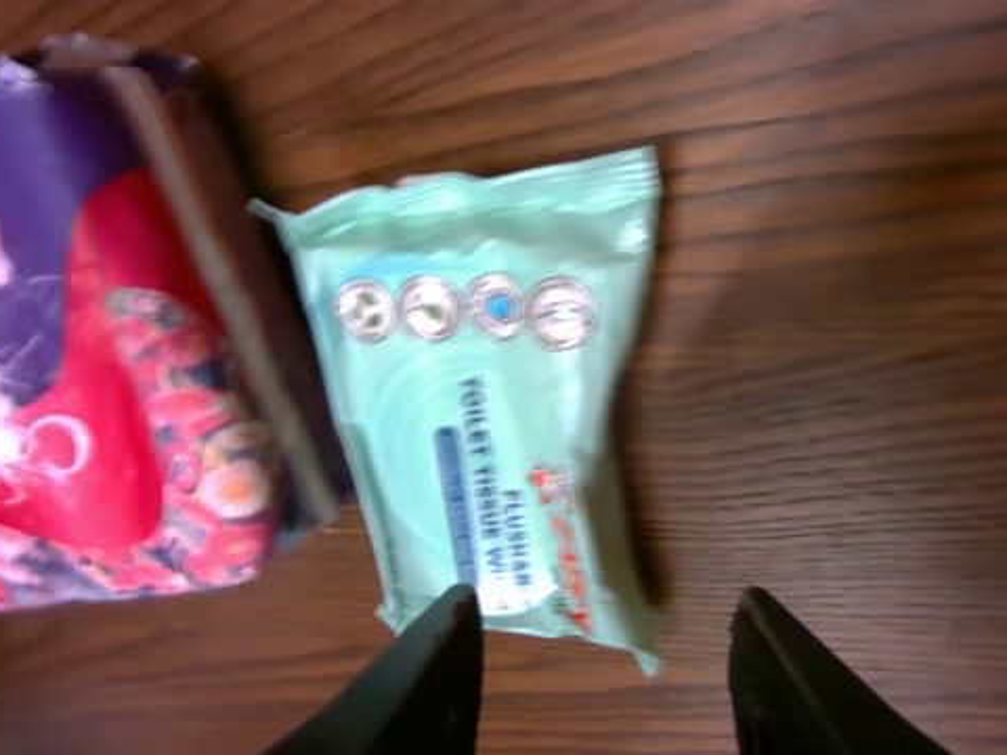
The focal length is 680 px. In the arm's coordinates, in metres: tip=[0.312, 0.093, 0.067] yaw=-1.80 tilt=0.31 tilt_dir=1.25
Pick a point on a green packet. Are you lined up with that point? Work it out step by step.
Green packet: at (475, 275)
Going straight down, the gripper lands at: (702, 401)
Error right in the picture ≈ -0.041 m
Error up in the picture ≈ 0.036 m
Picture right, in the arm's axes = (cos(yaw), sin(yaw)) = (cos(-1.80), sin(-1.80)) = (-0.227, -0.974)
Picture up, in the arm's axes = (-sin(yaw), cos(yaw)) = (0.974, -0.227)
Move = error right · picture right + error up · picture up = -0.041 · (-0.227, -0.974) + 0.036 · (0.974, -0.227) = (0.044, 0.032) m
Goal = tip + move = (0.312, 0.093) + (0.044, 0.032) = (0.356, 0.125) m
Distance to move = √(0.044² + 0.032²) = 0.054 m
Lined up (within 0.02 m)? 0.054 ≥ 0.02, so no
